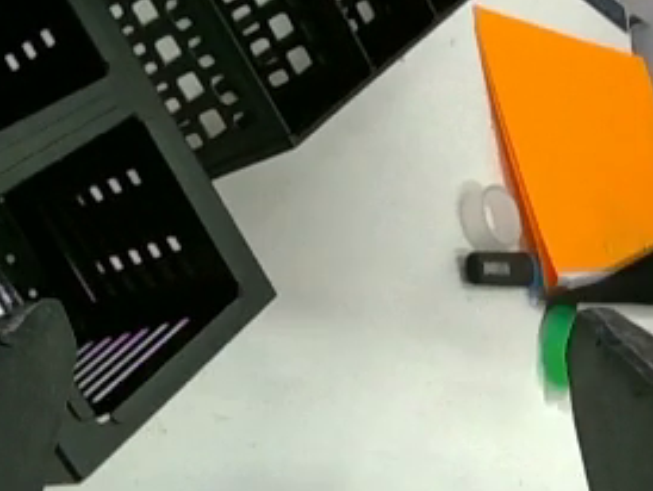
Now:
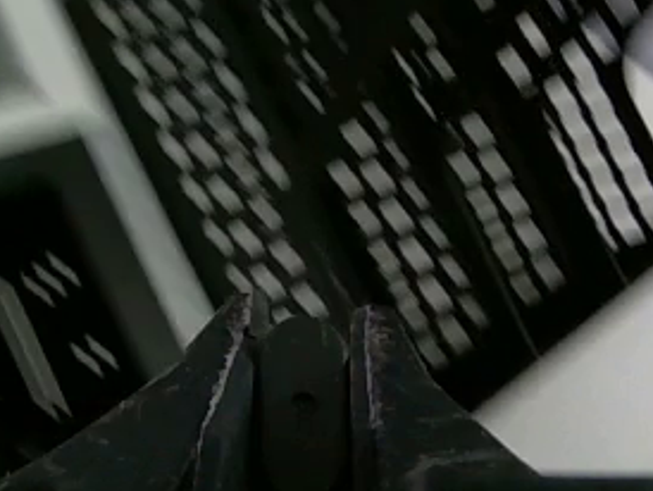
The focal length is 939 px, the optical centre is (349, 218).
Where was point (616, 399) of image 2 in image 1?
[424, 123]
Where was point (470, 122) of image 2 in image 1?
out of view
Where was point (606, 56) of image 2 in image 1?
out of view
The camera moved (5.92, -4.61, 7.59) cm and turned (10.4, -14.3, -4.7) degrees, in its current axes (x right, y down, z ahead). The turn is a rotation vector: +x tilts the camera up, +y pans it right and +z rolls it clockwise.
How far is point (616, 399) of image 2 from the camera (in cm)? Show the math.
Same point in image 1: (424, 123)
Lens distortion: small
Without the rotation = (424, 123) rotated by (-10.4, 14.3, 4.7) degrees = (671, 311)
Disparity in y = 311 - 399 = -88 px
Pixels from centre = 311 - 218 = 93 px
Depth = (focal length · move down - pixels from centre · move ahead) / disparity = (939 · (-4.61) - 93 · 7.59) / (-88) = (-4328.79 - 705.87) / (-88) = -5034.66 / (-88) = 57.2 cm
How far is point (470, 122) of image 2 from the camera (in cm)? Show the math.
Same point in image 1: out of view, so can't triangulate
Depth by eye ≈ 55.1 cm
